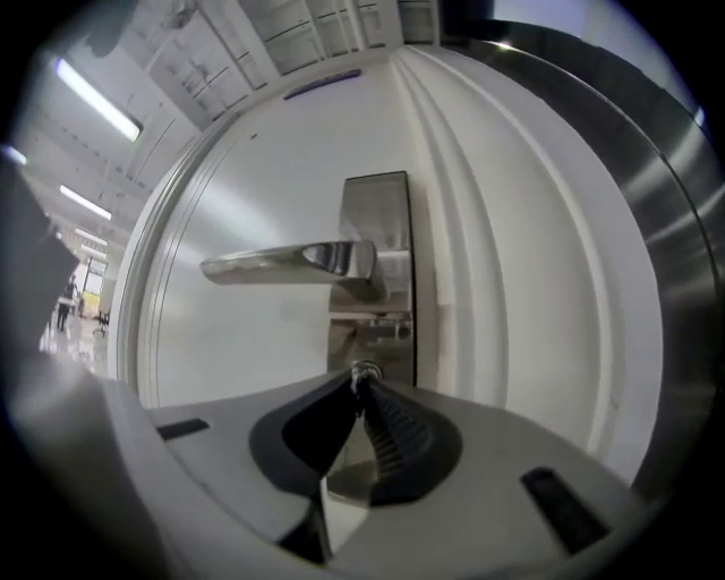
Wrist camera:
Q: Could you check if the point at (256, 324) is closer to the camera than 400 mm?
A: Yes
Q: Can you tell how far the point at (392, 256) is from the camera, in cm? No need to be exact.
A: Roughly 14 cm
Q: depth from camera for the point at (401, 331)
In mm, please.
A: Roughly 117 mm
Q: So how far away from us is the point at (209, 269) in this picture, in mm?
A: Roughly 103 mm
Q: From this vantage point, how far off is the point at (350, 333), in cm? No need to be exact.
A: Roughly 13 cm
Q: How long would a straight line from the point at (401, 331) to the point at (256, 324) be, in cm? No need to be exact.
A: Roughly 15 cm
